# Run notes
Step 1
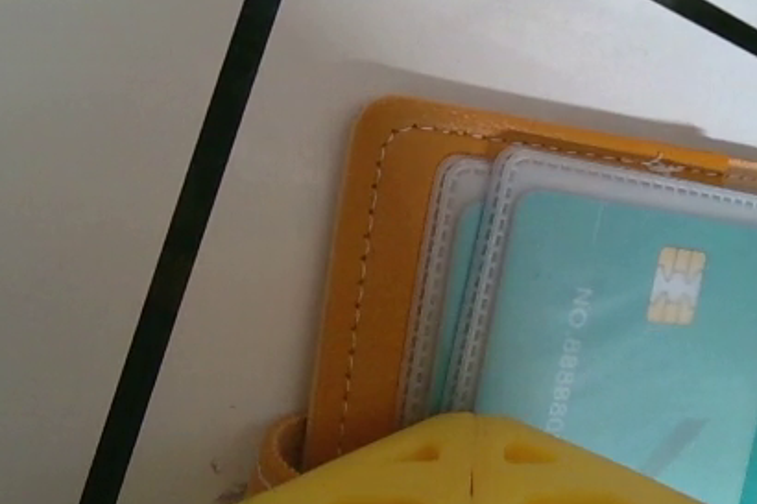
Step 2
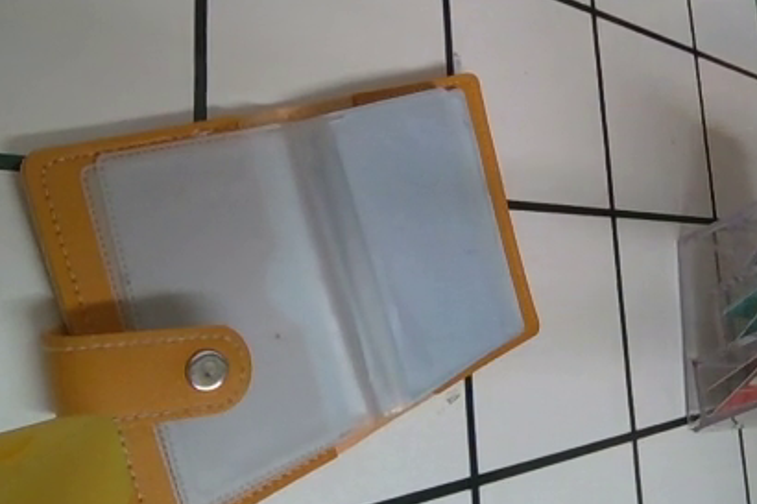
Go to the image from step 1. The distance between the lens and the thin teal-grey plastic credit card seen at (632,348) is 10 cm.
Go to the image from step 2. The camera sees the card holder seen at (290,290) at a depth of 21 cm.
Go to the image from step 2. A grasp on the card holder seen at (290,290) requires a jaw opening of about 10 cm.
